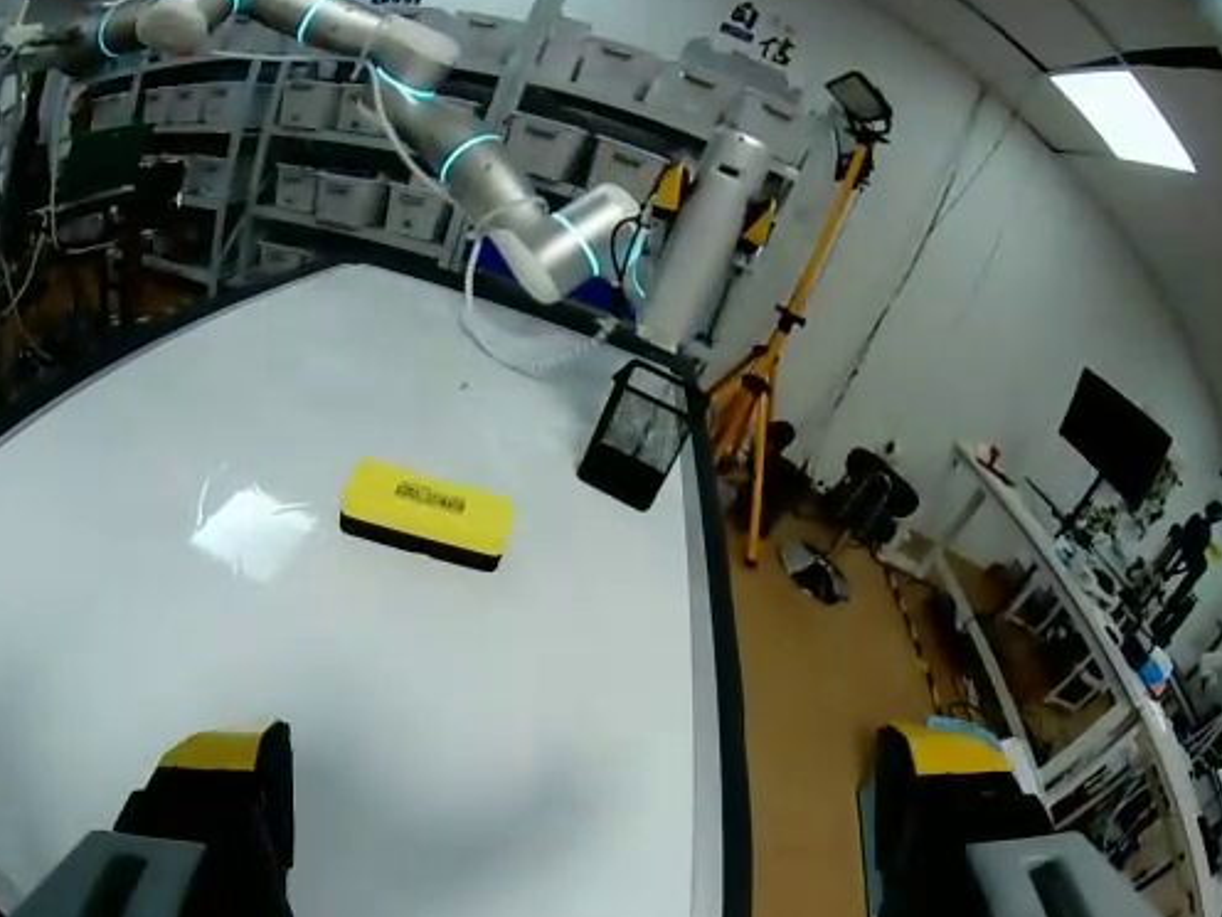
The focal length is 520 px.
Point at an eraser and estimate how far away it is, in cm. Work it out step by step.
Location: (427, 513)
Endpoints: (416, 551), (435, 482)
Apparent size = sqrt((435 - 416)**2 + (551 - 482)**2) = 72 px
Actual size ~ 4.6 cm
Depth = focal length * actual size / apparent size = 520 * 4.6 / 72 = 33.2 cm
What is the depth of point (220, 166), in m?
1.70
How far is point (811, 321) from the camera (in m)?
2.35
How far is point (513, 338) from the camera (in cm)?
67.5
